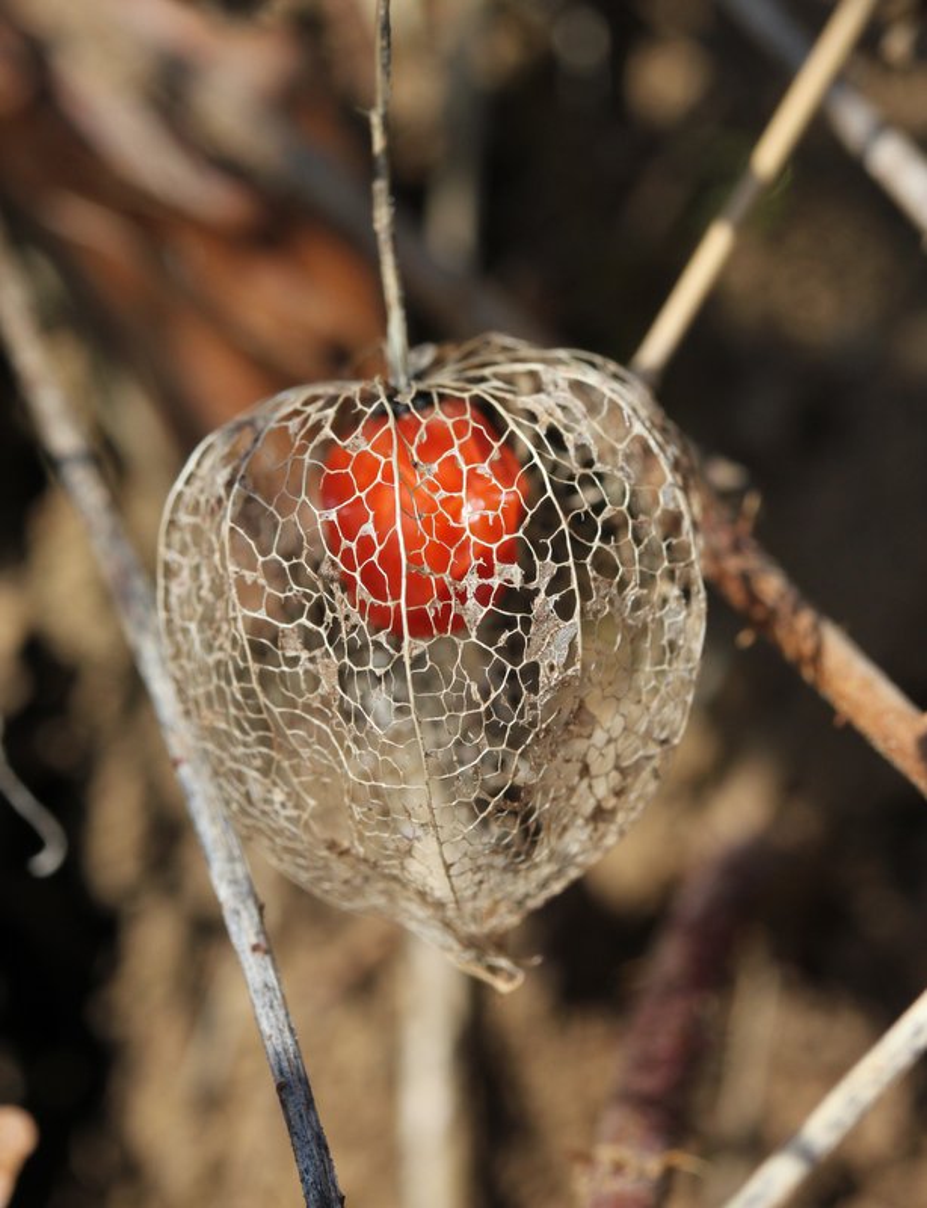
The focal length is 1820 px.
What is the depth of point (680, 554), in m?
0.132
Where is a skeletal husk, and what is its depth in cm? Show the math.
Pixel: (462, 704)
Edge pixels: (335, 903), (571, 355)
Size in the image = √((571 − 335)² + (903 − 355)²) = 597 px
Actual size ≈ 4.3 cm
Depth = focal length × actual size ÷ size in the image = 1820 × 4.3 ÷ 597 = 13.1 cm
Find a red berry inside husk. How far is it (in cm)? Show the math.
Pixel: (423, 515)
Edge pixels: (399, 633), (450, 397)
Size in the image = √((450 − 399)² + (633 − 397)²) = 241 px
Actual size ≈ 1.7 cm
Depth = focal length × actual size ÷ size in the image = 1820 × 1.7 ÷ 241 = 12.8 cm
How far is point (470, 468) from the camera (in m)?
0.124
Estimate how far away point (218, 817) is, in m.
0.136
